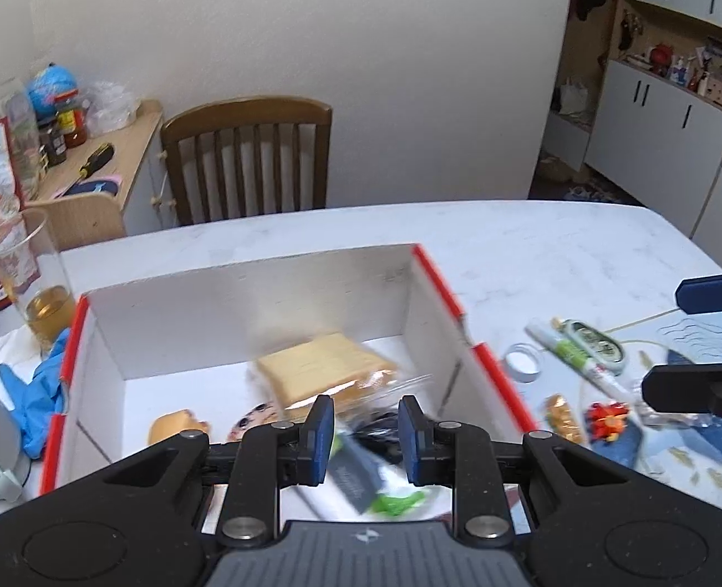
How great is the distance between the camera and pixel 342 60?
1.025 metres

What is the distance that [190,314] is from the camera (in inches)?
12.55

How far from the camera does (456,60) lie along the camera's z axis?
1.108 metres

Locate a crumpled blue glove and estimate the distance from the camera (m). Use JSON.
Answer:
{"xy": [41, 394], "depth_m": 0.270}

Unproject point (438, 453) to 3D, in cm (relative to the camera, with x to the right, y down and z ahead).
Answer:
(1.9, 4.0, 9.8)

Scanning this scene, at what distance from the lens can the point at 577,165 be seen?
2.565 meters

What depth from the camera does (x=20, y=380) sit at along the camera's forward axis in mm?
310

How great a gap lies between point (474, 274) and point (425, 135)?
90.2cm

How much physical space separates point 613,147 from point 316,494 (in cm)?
277.6

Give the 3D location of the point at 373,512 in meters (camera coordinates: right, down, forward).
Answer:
(0.008, 0.142, 0.243)

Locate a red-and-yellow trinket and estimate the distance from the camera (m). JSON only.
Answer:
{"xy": [606, 416], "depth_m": 0.320}

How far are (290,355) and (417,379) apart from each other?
118 mm

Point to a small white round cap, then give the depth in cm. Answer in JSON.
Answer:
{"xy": [523, 367], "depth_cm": 37.6}

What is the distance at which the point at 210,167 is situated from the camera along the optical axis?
41.63 inches

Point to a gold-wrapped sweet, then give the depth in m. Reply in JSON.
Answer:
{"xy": [559, 416], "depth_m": 0.322}

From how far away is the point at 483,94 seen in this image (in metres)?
1.205

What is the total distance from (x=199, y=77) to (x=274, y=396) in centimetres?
97.9

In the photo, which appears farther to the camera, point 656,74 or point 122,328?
point 656,74

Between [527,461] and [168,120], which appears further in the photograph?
[168,120]

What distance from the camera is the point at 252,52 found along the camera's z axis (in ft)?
3.070

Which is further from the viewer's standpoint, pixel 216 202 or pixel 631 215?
pixel 216 202

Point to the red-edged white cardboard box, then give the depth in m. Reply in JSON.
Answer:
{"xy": [443, 292], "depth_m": 0.301}
